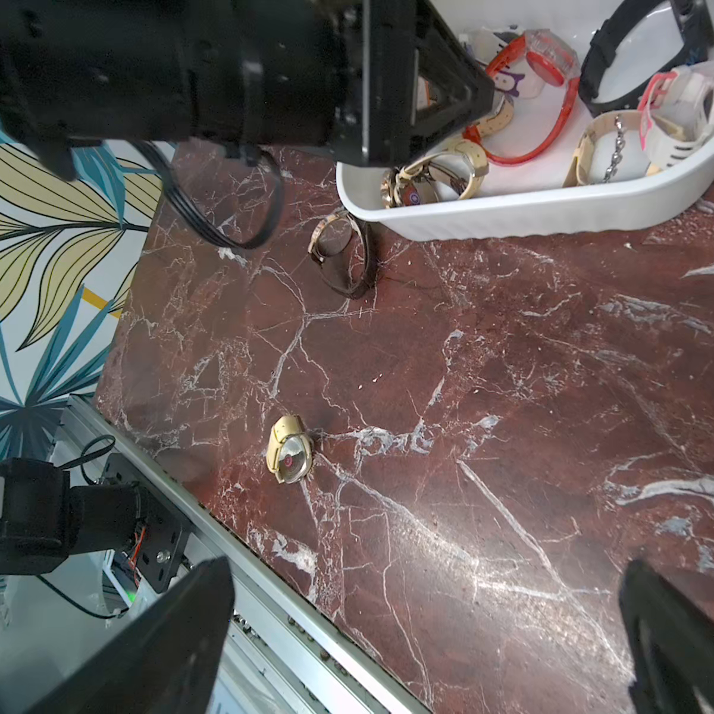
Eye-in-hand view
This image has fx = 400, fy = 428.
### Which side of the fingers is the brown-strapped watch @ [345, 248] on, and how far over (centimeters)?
7.0 cm left

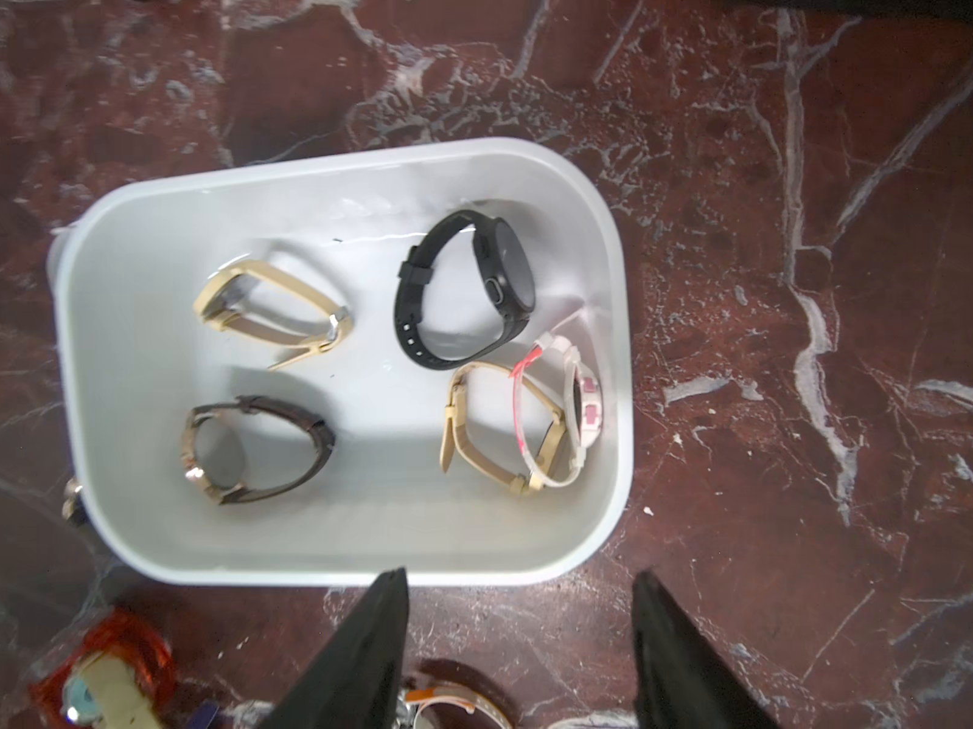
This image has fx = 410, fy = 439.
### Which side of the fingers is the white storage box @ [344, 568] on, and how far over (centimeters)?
7.2 cm left

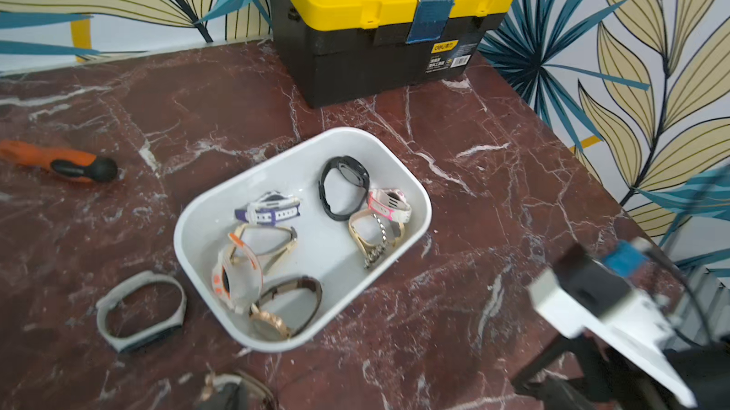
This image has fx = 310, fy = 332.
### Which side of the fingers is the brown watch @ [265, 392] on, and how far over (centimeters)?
11.6 cm left

